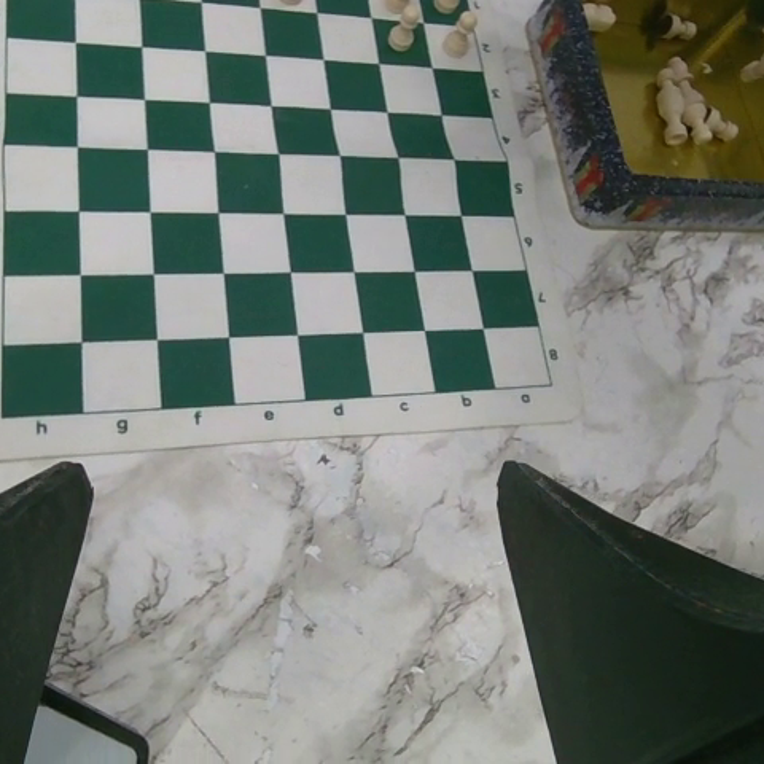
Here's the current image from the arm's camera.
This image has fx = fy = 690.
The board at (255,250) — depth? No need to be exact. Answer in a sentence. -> It's 38 centimeters away.
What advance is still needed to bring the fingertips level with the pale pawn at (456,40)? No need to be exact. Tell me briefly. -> About 39 centimeters along the axis.
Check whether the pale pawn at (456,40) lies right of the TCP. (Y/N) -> Y.
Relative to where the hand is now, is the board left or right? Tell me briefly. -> From what I can see, left.
